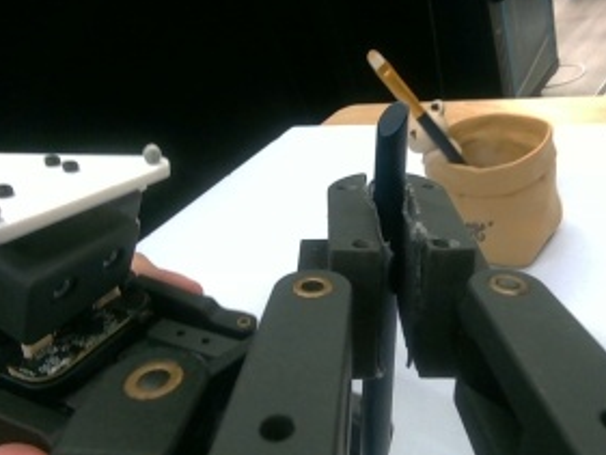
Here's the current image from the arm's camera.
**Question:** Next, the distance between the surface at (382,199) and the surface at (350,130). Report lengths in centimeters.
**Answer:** 48

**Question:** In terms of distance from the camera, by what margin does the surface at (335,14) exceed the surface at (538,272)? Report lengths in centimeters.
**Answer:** 108

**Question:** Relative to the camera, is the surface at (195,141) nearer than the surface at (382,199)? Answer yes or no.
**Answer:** no

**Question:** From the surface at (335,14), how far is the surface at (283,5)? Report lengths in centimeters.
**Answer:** 15

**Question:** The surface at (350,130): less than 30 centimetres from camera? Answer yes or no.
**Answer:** no

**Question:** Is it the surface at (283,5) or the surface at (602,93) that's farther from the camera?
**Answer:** surface at (602,93)

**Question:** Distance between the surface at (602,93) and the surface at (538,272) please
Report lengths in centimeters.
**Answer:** 192

